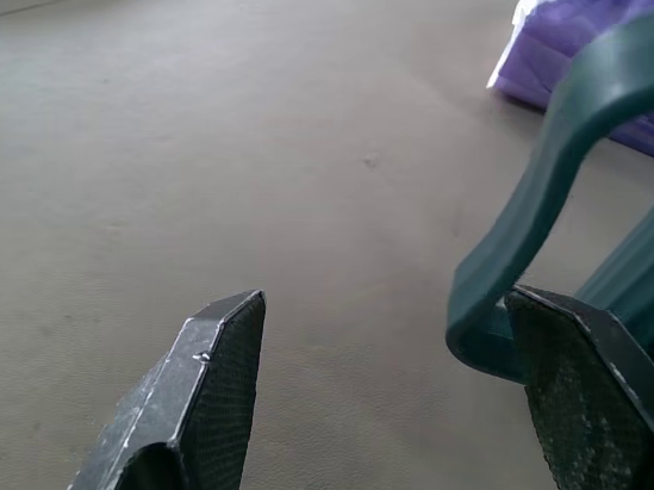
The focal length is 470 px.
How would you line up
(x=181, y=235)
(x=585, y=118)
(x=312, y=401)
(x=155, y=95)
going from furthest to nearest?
(x=155, y=95) → (x=181, y=235) → (x=312, y=401) → (x=585, y=118)

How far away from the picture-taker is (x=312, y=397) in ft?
0.363

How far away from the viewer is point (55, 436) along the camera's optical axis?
103 millimetres

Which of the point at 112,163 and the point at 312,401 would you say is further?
the point at 112,163

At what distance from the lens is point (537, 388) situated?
84mm

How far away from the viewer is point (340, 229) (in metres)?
0.146

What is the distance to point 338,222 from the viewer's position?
148 millimetres

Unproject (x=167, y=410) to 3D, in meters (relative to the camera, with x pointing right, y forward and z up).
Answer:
(-0.022, 0.063, -0.022)

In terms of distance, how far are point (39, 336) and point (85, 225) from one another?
36 millimetres

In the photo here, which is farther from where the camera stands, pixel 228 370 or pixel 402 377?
pixel 402 377

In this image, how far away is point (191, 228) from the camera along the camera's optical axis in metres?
0.142

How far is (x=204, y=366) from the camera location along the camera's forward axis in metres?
0.068

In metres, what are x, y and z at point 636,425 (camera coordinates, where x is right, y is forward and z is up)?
(0.040, 0.059, -0.023)

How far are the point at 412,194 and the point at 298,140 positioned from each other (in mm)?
46

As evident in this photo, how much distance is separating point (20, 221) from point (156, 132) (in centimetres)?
5.2

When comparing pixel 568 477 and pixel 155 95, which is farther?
pixel 155 95

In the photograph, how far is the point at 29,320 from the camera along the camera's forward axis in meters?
0.119

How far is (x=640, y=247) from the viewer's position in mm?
82

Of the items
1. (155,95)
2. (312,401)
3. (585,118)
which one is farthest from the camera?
(155,95)

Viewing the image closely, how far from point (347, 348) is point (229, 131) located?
0.092 metres

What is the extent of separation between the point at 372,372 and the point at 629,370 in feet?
0.201

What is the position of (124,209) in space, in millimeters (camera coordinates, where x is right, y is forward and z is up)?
(-62, 144, 11)
